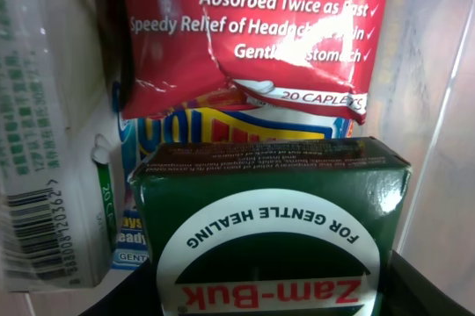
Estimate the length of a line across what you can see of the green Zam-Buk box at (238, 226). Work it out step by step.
True span ≈ 5.9 cm
Endpoints: (144, 226), (395, 226)
Span in pixels = 395 − 144 = 251 px
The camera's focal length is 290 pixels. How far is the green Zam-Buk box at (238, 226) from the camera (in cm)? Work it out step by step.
Depth = focal length × true span ÷ span in pixels = 290 × 5.9 ÷ 251 = 6.8 cm
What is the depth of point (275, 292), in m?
0.07
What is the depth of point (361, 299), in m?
0.07
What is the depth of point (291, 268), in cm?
7.0
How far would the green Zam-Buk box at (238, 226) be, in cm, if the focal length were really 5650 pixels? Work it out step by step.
Depth = focal length × true span ÷ span in pixels = 5650 × 5.9 ÷ 251 = 132.8 cm
